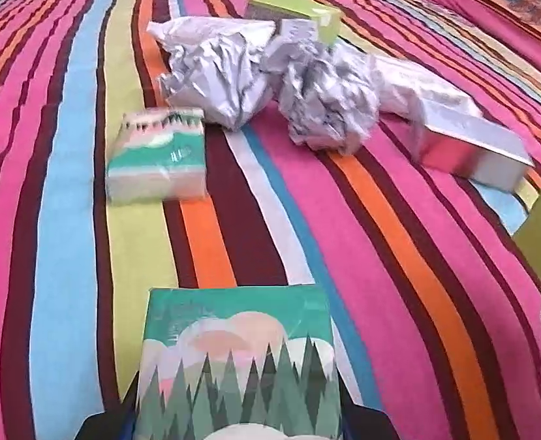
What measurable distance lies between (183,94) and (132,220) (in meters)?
0.095

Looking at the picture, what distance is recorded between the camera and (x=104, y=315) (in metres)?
0.157

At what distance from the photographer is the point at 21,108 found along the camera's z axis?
28.0cm

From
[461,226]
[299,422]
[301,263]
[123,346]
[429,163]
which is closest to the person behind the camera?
[299,422]

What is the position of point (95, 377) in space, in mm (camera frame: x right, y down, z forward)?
(-68, 60, 138)

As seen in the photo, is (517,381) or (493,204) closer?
(517,381)

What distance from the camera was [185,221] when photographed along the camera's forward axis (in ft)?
0.655

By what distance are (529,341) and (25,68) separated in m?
0.482

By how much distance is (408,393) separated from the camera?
5.85 inches

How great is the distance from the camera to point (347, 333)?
16.3 centimetres

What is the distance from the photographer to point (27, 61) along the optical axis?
1.177ft

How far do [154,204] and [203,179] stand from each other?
3.0cm

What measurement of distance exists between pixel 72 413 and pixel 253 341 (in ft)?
0.290

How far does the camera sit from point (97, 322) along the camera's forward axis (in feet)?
0.505

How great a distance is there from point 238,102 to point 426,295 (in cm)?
16.0

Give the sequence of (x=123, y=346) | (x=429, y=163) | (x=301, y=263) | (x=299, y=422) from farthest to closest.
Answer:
(x=429, y=163) → (x=301, y=263) → (x=123, y=346) → (x=299, y=422)

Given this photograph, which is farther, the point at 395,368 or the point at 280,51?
the point at 280,51

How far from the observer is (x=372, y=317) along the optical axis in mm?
170

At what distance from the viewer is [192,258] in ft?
0.601

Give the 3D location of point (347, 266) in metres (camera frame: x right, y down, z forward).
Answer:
(0.037, 0.022, 0.189)

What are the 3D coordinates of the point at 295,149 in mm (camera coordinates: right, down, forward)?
(16, -46, 256)

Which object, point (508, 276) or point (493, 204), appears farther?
point (493, 204)

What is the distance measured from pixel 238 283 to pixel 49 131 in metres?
0.189
